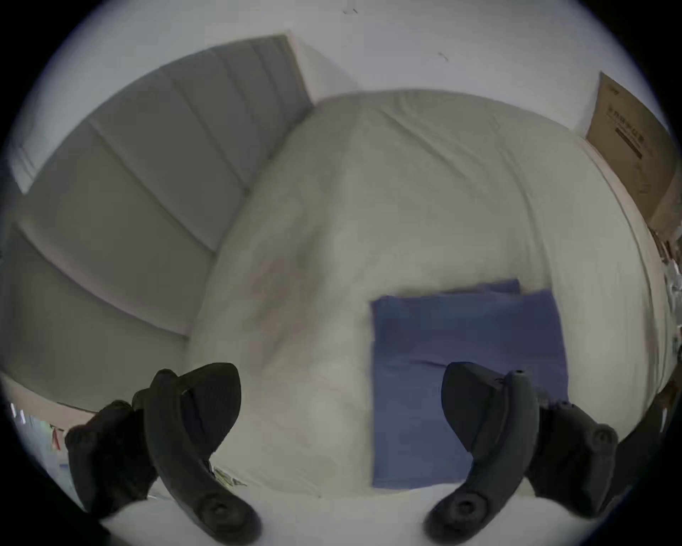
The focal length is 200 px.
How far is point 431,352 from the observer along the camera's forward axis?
19.0 cm

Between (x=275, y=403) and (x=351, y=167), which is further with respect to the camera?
(x=351, y=167)

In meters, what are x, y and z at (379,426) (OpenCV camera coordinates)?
(0.040, 0.157, 0.167)

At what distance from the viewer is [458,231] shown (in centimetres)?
25.2

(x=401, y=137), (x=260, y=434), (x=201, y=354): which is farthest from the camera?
(x=401, y=137)

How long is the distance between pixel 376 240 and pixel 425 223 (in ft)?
0.253

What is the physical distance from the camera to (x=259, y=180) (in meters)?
0.410

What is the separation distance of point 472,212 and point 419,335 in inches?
8.34

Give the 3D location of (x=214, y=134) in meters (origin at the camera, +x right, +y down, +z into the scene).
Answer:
(-0.241, -0.264, 0.272)

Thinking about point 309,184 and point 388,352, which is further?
point 309,184

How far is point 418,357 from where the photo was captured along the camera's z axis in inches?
7.56

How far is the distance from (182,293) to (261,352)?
0.572ft

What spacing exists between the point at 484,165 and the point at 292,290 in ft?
1.467

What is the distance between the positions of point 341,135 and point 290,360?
525mm

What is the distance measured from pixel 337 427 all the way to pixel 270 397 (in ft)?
0.275

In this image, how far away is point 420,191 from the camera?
0.989ft

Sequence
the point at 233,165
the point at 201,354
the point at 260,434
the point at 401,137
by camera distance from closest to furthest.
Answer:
the point at 260,434 < the point at 201,354 < the point at 233,165 < the point at 401,137

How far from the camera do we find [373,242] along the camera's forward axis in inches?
10.55

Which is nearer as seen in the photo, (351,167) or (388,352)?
(388,352)

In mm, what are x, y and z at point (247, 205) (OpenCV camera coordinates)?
(-193, -141, 372)

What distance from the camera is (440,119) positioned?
44.9 cm

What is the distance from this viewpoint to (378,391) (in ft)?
0.608

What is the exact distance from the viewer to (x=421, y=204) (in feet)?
0.941
